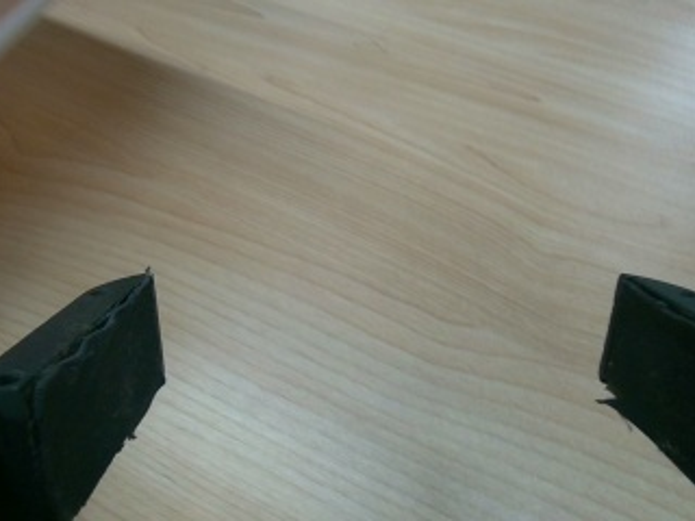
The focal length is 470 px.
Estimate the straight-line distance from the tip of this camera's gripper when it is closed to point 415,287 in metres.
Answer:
0.084

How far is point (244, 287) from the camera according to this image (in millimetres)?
188

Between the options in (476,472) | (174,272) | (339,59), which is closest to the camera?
(476,472)

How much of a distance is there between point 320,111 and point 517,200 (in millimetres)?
110

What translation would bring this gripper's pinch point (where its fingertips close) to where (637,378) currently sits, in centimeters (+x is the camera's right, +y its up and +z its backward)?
(4.4, -1.4, 3.0)

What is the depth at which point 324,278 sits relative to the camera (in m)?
0.193

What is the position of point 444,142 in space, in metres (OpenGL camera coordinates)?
(0.049, 0.061, -0.242)

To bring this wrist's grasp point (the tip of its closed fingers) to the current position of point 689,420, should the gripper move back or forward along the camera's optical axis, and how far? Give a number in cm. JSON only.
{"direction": "back", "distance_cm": 3.9}

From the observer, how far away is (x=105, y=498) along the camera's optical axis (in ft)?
0.471

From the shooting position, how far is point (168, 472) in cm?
14.9

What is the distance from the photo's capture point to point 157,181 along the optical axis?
0.216 metres

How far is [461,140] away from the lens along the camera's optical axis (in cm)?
24.4

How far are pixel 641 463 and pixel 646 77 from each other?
23.2cm

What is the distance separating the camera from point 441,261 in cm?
20.2

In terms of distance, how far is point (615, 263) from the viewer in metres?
0.207

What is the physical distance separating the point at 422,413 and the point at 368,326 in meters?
0.037

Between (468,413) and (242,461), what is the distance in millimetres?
79

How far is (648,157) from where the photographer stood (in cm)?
24.6

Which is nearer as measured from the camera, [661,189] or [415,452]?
[415,452]

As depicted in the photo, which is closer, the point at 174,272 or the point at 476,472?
the point at 476,472

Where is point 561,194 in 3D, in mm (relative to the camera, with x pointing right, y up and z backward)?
(102, 32, -227)

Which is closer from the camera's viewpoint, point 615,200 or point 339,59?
point 615,200

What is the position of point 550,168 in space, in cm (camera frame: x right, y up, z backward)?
(10.1, 4.6, -23.7)

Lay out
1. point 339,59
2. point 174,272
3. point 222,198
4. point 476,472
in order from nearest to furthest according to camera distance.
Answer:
point 476,472 → point 174,272 → point 222,198 → point 339,59

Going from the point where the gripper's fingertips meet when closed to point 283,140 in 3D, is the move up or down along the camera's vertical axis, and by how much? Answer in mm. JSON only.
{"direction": "up", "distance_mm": 67}

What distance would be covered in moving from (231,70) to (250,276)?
0.454 ft

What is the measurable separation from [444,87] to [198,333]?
190 millimetres
